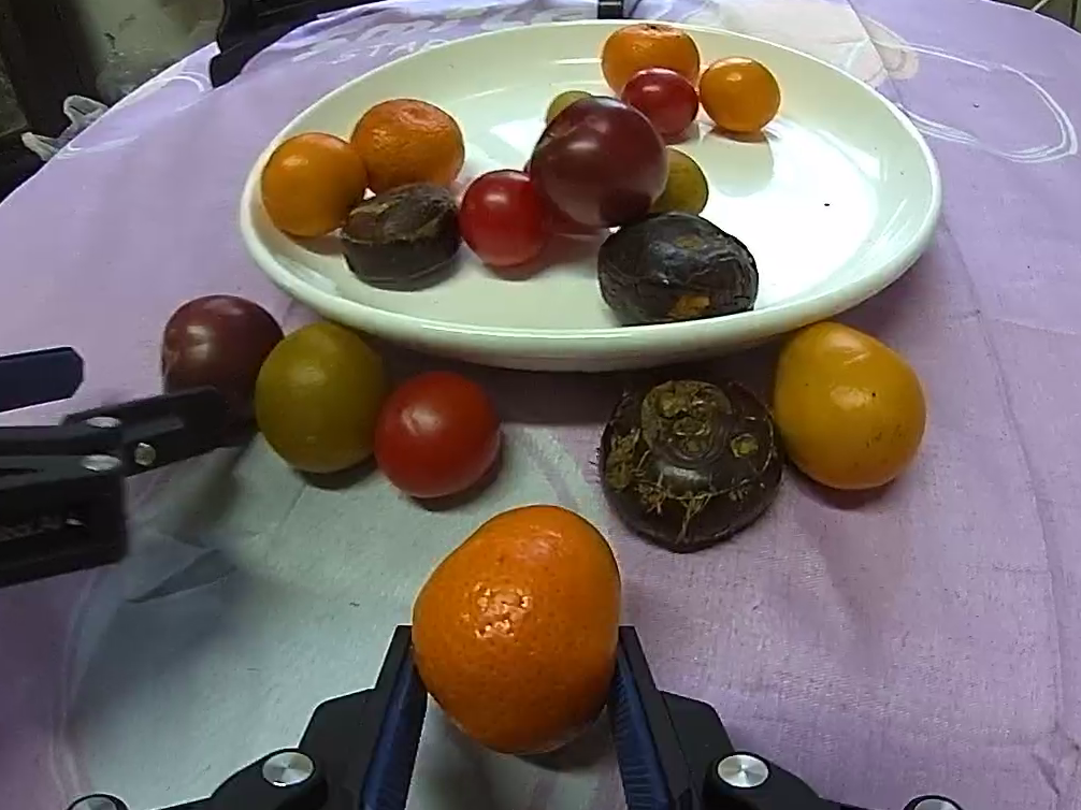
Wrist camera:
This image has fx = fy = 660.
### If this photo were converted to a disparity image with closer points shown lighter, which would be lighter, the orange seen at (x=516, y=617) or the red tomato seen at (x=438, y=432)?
the orange

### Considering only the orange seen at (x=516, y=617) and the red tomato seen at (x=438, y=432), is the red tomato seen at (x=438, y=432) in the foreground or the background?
the background

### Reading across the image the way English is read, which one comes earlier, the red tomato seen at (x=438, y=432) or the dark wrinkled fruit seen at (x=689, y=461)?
the red tomato

